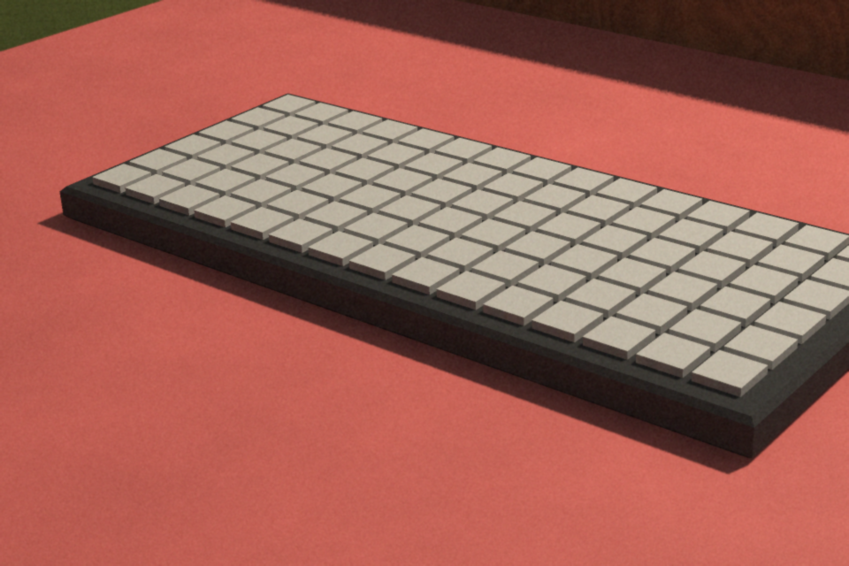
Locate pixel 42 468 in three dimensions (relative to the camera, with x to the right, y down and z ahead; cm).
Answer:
(-11.1, 5.4, 45.3)

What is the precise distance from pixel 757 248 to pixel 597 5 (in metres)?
0.304

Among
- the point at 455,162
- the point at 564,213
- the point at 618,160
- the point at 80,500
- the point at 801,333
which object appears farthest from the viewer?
the point at 618,160

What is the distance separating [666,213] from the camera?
0.557 m

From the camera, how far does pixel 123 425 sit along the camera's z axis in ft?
1.548

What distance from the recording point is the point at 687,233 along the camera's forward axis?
1.767 ft

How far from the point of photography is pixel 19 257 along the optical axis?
1.911 ft

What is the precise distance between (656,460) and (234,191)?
0.711 ft

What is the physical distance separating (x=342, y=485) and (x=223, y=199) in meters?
0.176

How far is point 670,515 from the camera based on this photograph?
16.51 inches

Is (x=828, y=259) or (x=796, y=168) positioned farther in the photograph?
(x=796, y=168)

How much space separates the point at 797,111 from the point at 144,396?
339 millimetres

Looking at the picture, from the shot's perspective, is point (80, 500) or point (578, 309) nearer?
point (80, 500)

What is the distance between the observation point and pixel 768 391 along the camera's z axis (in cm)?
44.8

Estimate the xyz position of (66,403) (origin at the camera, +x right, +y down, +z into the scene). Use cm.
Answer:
(-11.1, 3.8, 48.5)

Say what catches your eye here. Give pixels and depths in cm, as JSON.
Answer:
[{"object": "keyboard", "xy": [504, 261], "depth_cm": 52.4}]

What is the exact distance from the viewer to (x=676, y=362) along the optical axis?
0.459m

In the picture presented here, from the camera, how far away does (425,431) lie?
0.462 meters
